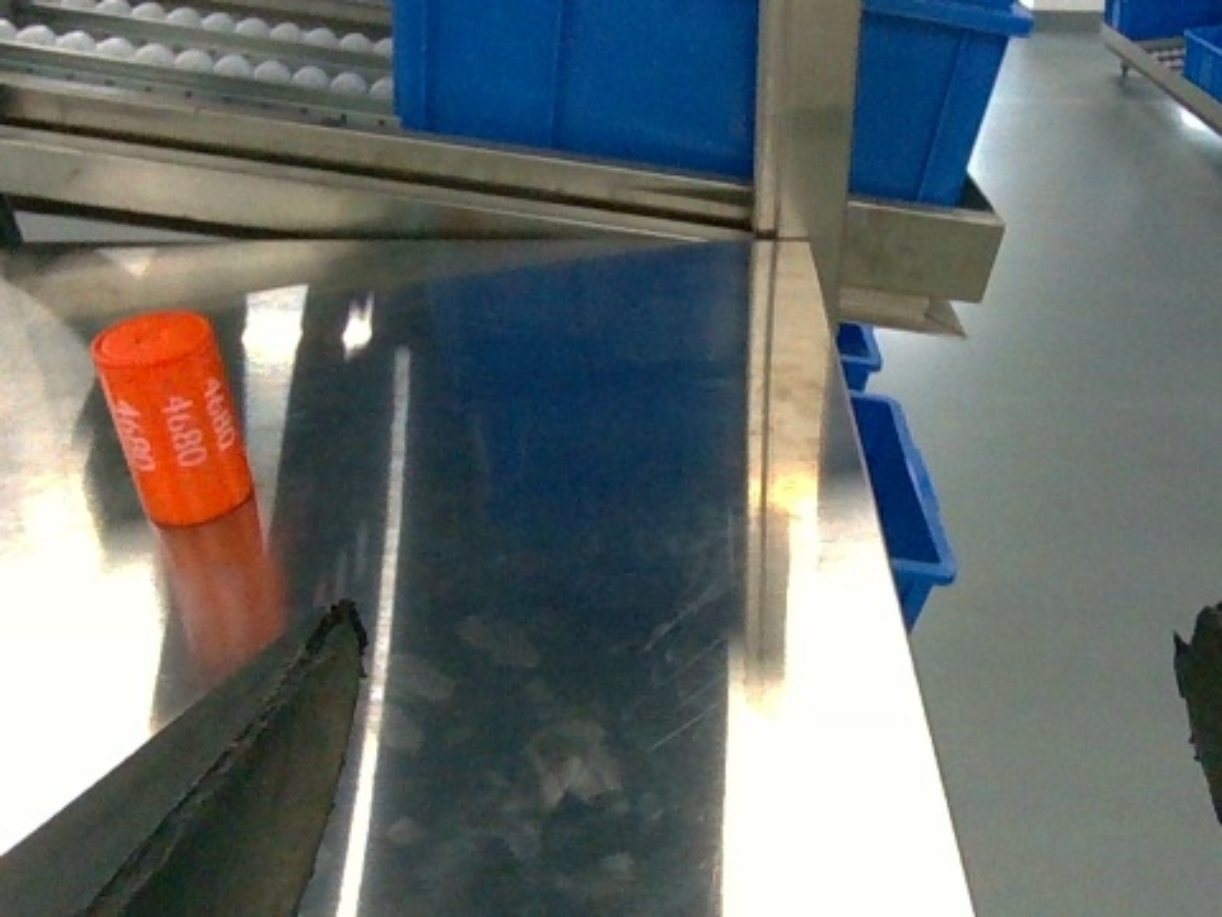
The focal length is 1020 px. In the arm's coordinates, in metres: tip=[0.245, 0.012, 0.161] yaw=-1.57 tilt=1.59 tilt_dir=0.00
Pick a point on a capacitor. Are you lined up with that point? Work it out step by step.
Capacitor: at (174, 419)
Going straight down, the gripper lands: below the picture
Offset right in the picture ≈ -0.219 m
Offset up in the picture ≈ 0.285 m
Picture right, in the arm's axes = (cos(yaw), sin(yaw)) = (cos(-1.57), sin(-1.57)) = (0.001, -1.000)
Picture up, in the arm's axes = (-sin(yaw), cos(yaw)) = (1.000, 0.001)
Move = offset right × picture right + offset up × picture up = -0.219 × (0.001, -1.000) + 0.285 × (1.000, 0.001) = (0.285, 0.219) m
New position = tip + move = (0.245, 0.012) + (0.285, 0.219) = (0.530, 0.231) m
Distance to move = √(0.285² + 0.219²) = 0.359 m
Lined up (within 0.02 m)? 0.359 ≥ 0.02, so no
